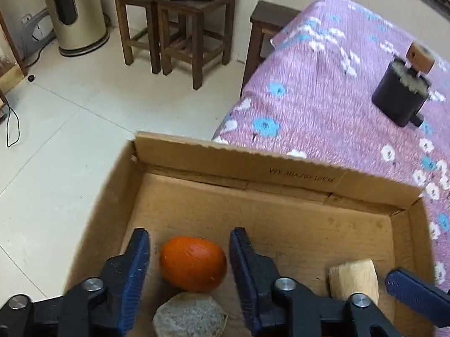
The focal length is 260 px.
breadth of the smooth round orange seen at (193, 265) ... 2.9cm
